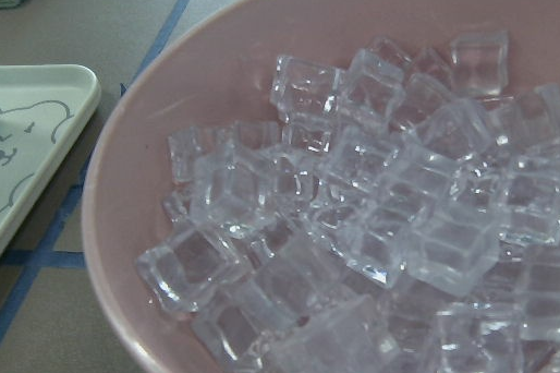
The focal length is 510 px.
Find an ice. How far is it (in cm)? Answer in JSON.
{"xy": [478, 51], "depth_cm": 22.1}
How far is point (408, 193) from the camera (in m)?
0.182
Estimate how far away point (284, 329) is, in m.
0.155
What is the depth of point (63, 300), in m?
0.242
